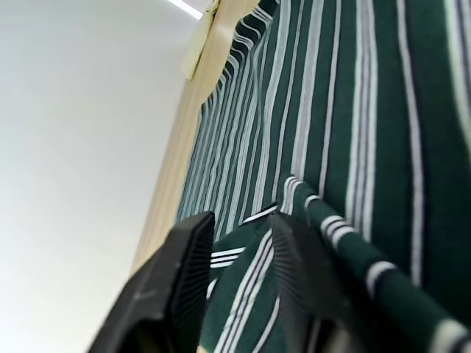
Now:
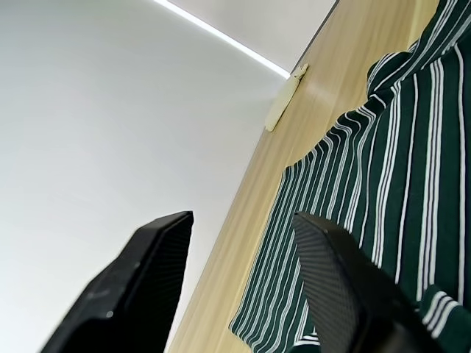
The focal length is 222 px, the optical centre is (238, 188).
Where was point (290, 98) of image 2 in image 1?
[204, 39]
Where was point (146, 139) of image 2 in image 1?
[31, 98]
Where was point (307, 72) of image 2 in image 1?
[219, 7]
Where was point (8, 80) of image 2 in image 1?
out of view
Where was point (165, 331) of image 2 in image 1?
on the gripper
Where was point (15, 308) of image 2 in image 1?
out of view
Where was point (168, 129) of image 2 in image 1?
[59, 84]
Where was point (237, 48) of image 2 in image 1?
out of view
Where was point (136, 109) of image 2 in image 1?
[10, 61]
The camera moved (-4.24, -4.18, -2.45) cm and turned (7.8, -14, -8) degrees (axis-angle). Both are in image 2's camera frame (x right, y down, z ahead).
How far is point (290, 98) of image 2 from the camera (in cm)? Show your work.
Same point in image 1: (204, 39)
Lens distortion: small
Without the rotation = (204, 39) rotated by (-7.8, 14, 8) degrees = (277, 80)
Shift in y = 80 − 98 = -18 px
Pixels from centre = 80 − 188 = -108 px
Depth = (focal length × move down − pixels from centre × move ahead) ÷ shift = (222 × (-4.18) − (-108) × (-2.45)) ÷ (-18) = (-927.96 − 264.6) ÷ (-18) = -1192.56 ÷ (-18) = 66.3 cm
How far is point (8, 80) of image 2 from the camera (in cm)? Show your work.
Same point in image 1: out of view, so can't triangulate
Depth by eye ≈ 61.2 cm
